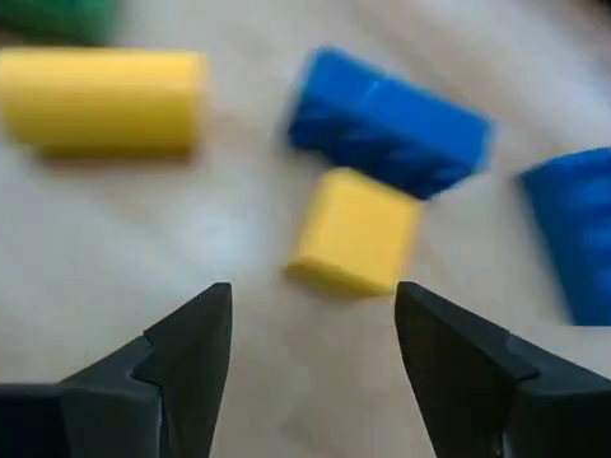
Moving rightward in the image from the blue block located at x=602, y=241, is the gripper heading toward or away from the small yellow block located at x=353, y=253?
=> away from
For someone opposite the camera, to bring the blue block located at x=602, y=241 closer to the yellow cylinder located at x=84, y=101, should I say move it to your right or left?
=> right
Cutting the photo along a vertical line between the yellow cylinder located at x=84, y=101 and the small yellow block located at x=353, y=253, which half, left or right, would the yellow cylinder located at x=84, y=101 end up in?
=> left
